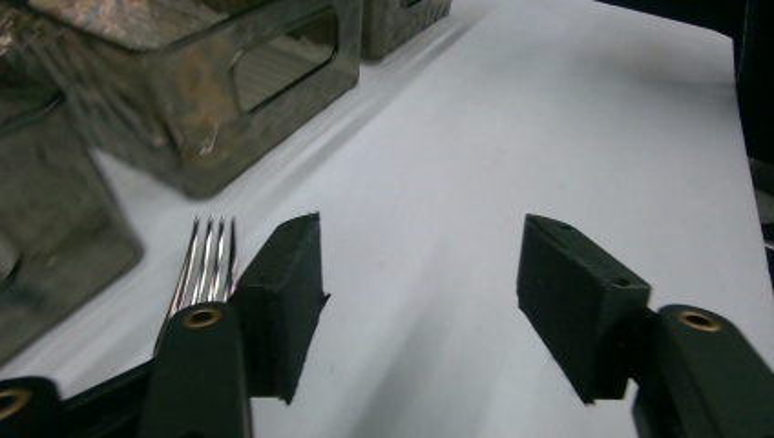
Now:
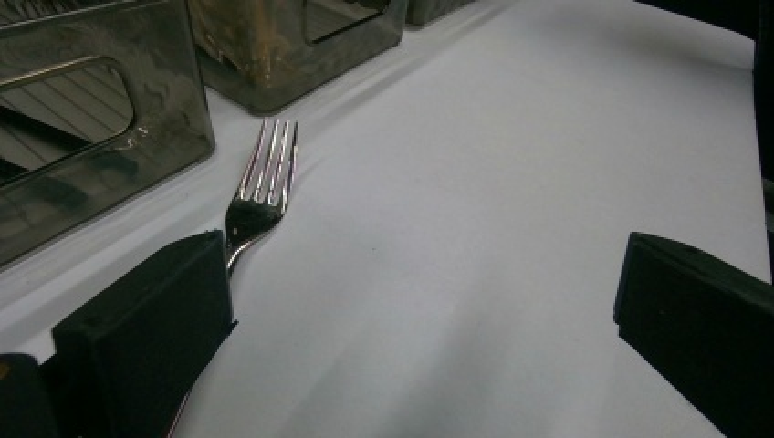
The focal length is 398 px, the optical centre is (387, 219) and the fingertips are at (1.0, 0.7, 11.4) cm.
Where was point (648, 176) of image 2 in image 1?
[638, 223]
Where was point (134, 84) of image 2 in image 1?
[10, 220]
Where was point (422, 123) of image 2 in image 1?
[384, 185]
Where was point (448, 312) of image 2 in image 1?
out of view
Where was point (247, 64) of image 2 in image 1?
[173, 148]
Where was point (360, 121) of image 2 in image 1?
[313, 192]
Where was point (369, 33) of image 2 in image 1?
[319, 82]
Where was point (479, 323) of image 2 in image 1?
out of view
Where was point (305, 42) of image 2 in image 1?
[240, 113]
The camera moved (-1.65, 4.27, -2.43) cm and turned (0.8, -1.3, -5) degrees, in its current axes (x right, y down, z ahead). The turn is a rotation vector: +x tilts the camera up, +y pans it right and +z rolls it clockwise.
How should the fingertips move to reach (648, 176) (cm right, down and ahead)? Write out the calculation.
Same point in image 1: (638, 223)
Lens distortion: small
With the camera's turn undone = (638, 223) rotated by (-0.8, 1.3, 5) degrees = (649, 251)
Disparity in y = 251 - 176 = 75 px
Pixels from centre = 251 - 219 = 32 px
Depth = (focal length * move down - pixels from centre * move ahead) / disparity = (398 * 4.27 - 32 * (-2.43)) / 75 = (1699.46 - (-77.76)) / 75 = 1777.22 / 75 = 23.7 cm
Right of the camera ~ 15.8 cm
Down from the camera ~ -2.6 cm
From the fingertips = (right, down, depth) - fingertips = (15.8, -2.6, 23.7) - (1.0, 0.7, 11.4) = (14.8, -3.3, 12.3) cm
Is that point where the fingertips would close? no
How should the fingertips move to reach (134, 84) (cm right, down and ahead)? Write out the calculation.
Same point in image 1: (10, 220)
Lens distortion: small
With the camera's turn undone = (10, 220) rotated by (-0.8, 1.3, 5) degrees = (28, 194)
Disparity in y = 194 - 84 = 110 px
Pixels from centre = 194 - 219 = -25 px
Depth = (focal length * move down - pixels from centre * move ahead) / disparity = (398 * 4.27 - (-25) * (-2.43)) / 110 = (1699.46 - 60.75) / 110 = 1638.71 / 110 = 14.9 cm
Right of the camera = (x - centre x) * depth / focal length = (134 - 387) * 14.9 / 398 = -9.5 cm
Down from the camera = (y - centre y) * depth / focal length = (84 - 219) * 14.9 / 398 = -5.1 cm
From the fingertips = (right, down, depth) - fingertips = (-9.5, -5.1, 14.9) - (1.0, 0.7, 11.4) = (-10.5, -5.8, 3.5) cm
Is that point where the fingertips would close? no
